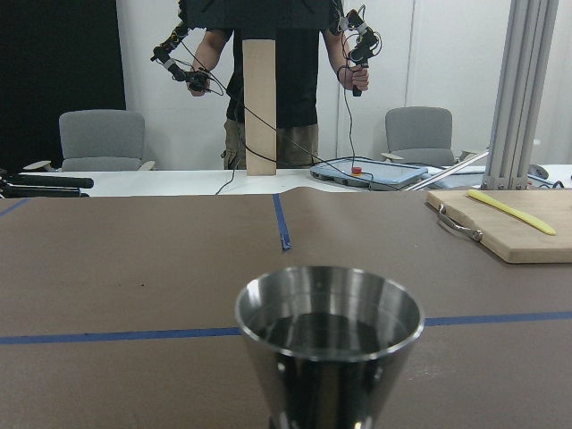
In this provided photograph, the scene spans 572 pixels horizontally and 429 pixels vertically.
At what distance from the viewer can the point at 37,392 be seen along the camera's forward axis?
0.260 m

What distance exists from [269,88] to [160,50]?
0.395 m

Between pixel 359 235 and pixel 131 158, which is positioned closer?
pixel 359 235

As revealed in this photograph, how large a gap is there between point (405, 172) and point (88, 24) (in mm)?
1877

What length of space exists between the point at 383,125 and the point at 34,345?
2.544 meters

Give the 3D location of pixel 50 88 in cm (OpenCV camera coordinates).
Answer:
(-124.7, -68.1, 219.0)

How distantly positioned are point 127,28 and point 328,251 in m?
2.293

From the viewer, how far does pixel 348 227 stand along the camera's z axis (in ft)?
1.801

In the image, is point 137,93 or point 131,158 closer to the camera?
point 131,158

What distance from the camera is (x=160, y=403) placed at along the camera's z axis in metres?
0.252

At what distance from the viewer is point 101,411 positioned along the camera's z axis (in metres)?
0.246

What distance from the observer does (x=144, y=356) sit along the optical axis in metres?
0.295

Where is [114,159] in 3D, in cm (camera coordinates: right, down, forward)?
(-90.6, -30.3, 219.4)

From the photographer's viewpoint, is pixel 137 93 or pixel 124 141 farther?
pixel 137 93

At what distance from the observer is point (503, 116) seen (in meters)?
0.670

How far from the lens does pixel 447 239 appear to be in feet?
1.675

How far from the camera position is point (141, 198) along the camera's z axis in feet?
2.223

